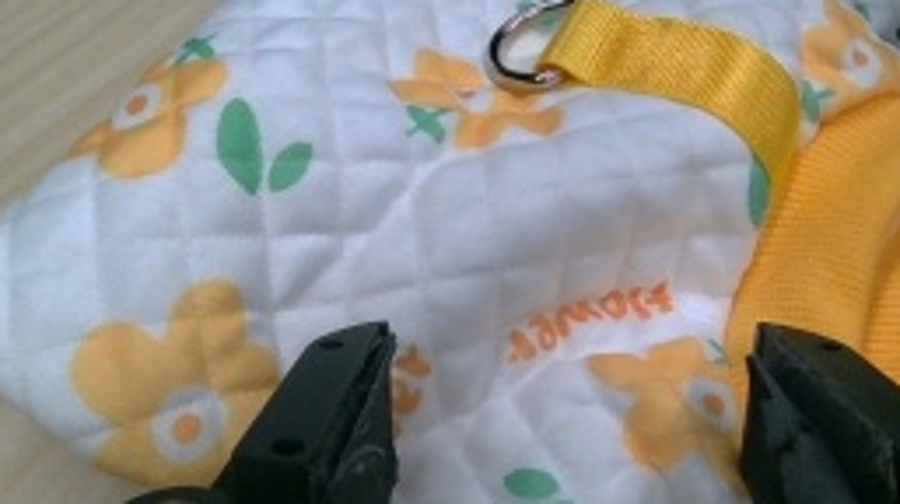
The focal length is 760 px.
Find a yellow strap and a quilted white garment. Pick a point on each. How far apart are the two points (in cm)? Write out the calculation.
Yellow strap: pixel (674, 57), depth ≈ 12.6 cm
Quilted white garment: pixel (320, 187), depth ≈ 11.1 cm
Offset across the image ≈ 6.0 cm
Depth offset = 12.6 − 11.1 = 1.5 cm
Distance = √(offset across the image² + depth offset²) = √(6.0² + 1.5²) = 6.2 cm
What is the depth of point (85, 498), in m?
0.127
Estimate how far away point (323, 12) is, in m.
0.123
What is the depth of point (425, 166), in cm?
11.5
